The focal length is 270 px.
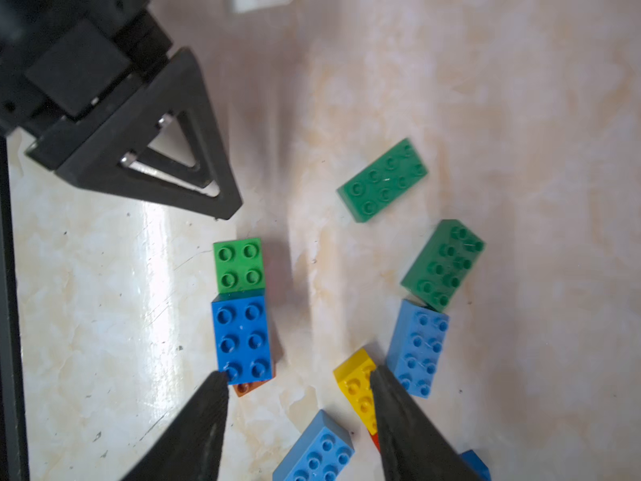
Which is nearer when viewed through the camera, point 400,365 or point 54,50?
point 54,50

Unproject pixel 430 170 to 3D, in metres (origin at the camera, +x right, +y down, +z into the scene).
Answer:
(0.093, -0.057, 0.238)

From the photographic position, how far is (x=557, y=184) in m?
0.26

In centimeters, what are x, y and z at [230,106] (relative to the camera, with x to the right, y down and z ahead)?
(-7.3, -10.0, 20.9)

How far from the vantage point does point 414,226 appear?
23.8cm

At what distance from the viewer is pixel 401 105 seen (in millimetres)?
232

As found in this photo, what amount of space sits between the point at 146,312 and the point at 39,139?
0.489ft

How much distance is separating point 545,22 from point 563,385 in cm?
30.5

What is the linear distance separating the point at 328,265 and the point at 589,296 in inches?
9.68

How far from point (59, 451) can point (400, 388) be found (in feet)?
0.90

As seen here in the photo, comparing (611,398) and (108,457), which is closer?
(108,457)

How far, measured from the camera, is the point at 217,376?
0.09 m

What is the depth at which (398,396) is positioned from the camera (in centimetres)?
8.1

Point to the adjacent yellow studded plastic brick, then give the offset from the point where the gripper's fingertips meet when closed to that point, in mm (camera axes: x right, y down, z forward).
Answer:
(353,376), offset (31, 49, 117)

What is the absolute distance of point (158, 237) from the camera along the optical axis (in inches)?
7.99

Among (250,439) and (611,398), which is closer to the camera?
(250,439)

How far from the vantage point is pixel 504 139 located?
24.9cm

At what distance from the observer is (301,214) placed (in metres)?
0.22
